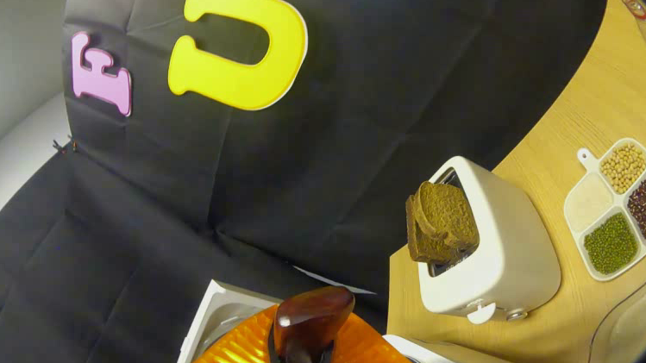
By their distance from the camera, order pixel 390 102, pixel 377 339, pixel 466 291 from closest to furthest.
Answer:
pixel 377 339 → pixel 466 291 → pixel 390 102

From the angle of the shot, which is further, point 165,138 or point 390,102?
point 165,138

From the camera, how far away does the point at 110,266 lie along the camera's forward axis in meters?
0.734

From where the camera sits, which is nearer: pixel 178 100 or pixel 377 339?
pixel 377 339

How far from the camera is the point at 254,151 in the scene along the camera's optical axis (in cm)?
64.9

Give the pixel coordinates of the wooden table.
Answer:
(571,302)

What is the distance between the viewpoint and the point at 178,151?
67.8 centimetres

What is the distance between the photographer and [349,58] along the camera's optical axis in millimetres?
480

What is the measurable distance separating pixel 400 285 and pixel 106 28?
1.138 metres

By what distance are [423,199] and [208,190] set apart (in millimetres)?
601

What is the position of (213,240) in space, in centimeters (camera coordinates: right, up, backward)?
(-32.8, -20.5, -78.1)

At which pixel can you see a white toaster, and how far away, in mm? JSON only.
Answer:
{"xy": [493, 250], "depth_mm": 231}

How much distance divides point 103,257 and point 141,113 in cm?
61.3

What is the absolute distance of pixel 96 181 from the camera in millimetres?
747

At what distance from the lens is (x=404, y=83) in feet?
1.595

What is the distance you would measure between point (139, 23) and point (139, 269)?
2.950ft

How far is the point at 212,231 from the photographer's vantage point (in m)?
0.812

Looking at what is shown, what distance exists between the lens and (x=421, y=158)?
0.577 metres

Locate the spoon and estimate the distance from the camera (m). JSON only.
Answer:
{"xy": [308, 322], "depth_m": 0.084}

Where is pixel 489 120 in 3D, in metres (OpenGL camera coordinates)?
(0.340, 0.140, -0.482)
